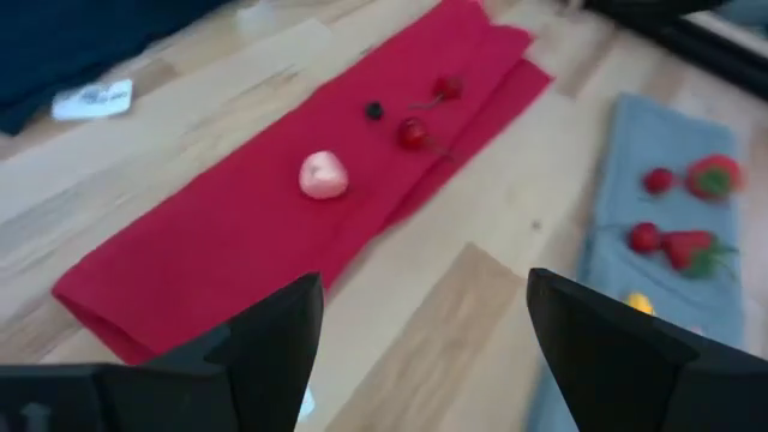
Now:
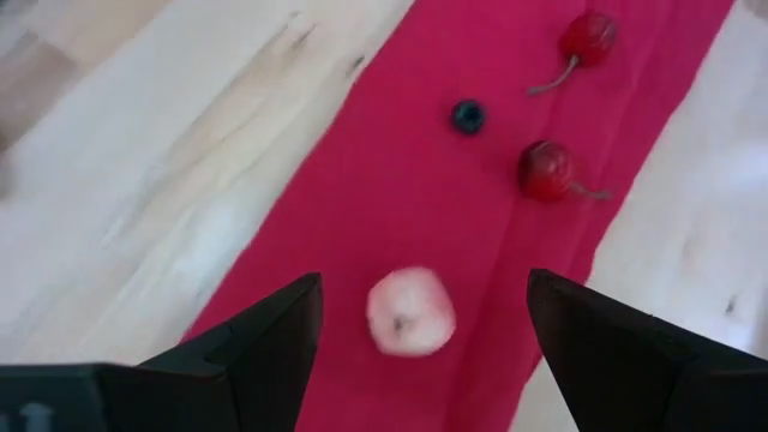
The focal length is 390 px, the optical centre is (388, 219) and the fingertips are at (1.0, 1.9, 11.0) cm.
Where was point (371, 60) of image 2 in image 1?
[326, 83]
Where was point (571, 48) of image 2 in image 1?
[439, 90]
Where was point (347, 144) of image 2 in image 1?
[306, 113]
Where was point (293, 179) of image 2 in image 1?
[274, 123]
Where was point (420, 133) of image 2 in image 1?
[347, 115]
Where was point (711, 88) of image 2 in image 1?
[527, 125]
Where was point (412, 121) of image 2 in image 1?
[343, 110]
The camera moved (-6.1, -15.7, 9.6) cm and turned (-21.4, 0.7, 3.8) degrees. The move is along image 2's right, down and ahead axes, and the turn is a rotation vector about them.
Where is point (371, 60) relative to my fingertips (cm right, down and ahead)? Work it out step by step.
In image 1: (326, 83)
Lens distortion: small
Without the rotation = (326, 83) rotated by (21.4, -0.7, -3.8) degrees = (289, -110)
Disparity in y = -110 - 60 = -170 px
Pixels from centre = -110 - 219 = -329 px
Depth = (focal length * move down - pixels from centre * move ahead) / disparity = (390 * (-15.7) - (-329) * 9.6) / (-170) = (-6123 - (-3158.4)) / (-170) = -2964.6 / (-170) = 17.4 cm
Right of the camera = (x - centre x) * depth / focal length = (371 - 388) * 17.4 / 390 = -0.8 cm
Down from the camera = (y - centre y) * depth / focal length = (60 - 219) * 17.4 / 390 = -7.1 cm
From the fingertips = (right, down, depth) - fingertips = (-0.8, -7.1, 17.4) - (1.0, 1.9, 11.0) = (-1.8, -9.0, 6.4) cm
Is that point where the fingertips would close? no
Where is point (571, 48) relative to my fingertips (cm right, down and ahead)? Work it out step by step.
In image 1: (439, 90)
Lens distortion: small
Without the rotation = (439, 90) rotated by (21.4, -0.7, -3.8) degrees = (429, -108)
Disparity in y = -108 - 48 = -156 px
Pixels from centre = -108 - 219 = -327 px
Depth = (focal length * move down - pixels from centre * move ahead) / disparity = (390 * (-15.7) - (-327) * 9.6) / (-156) = (-6123 - (-3139.2)) / (-156) = -2983.8 / (-156) = 19.1 cm
Right of the camera ~ 9.1 cm
Down from the camera ~ -8.5 cm
From the fingertips = (right, down, depth) - fingertips = (9.1, -8.5, 19.1) - (1.0, 1.9, 11.0) = (8.1, -10.4, 8.1) cm
Is that point where the fingertips would close? no
